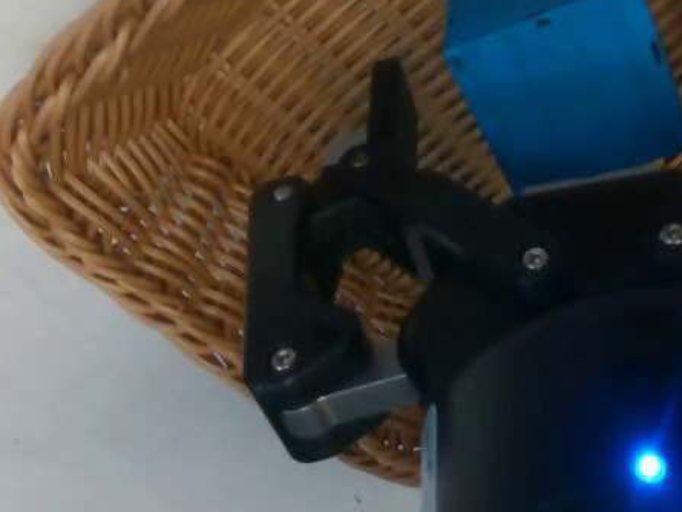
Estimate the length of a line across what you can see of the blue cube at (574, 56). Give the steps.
Physical size: about 4.9 cm
Edge pixels: (463, 96), (657, 28)
Size in the image = sqrt((657 - 463)^2 + (96 - 28)^2) = 206 px
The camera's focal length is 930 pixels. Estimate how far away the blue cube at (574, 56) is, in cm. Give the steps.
Depth = focal length * physical size / size in the image = 930 * 4.9 / 206 = 22.1 cm
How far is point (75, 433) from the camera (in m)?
0.414
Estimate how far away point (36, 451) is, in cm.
42.2
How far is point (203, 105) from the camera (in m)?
0.298
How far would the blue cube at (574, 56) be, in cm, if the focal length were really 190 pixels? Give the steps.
Depth = focal length * physical size / size in the image = 190 * 4.9 / 206 = 4.5 cm
